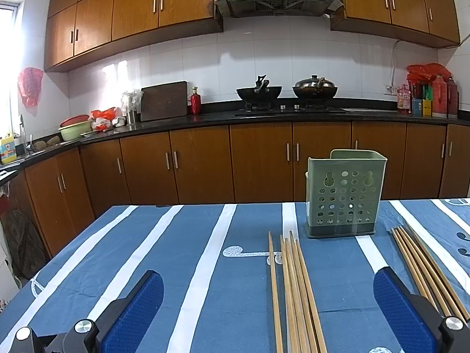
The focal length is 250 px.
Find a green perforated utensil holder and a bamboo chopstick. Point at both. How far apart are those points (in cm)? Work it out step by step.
Green perforated utensil holder: at (343, 184), depth ≈ 40.6 cm
Bamboo chopstick: at (291, 319), depth ≈ 26.9 cm
Gap in the image plane ≈ 19.0 cm
Depth gap = 40.6 - 26.9 = 13.7 cm
Straight-line distance = sqrt(gap in the image plane^2 + depth gap^2) = sqrt(19.0^2 + 13.7^2) = 23.4 cm
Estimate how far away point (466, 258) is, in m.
0.338
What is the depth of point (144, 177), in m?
1.566
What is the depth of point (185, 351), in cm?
22.7
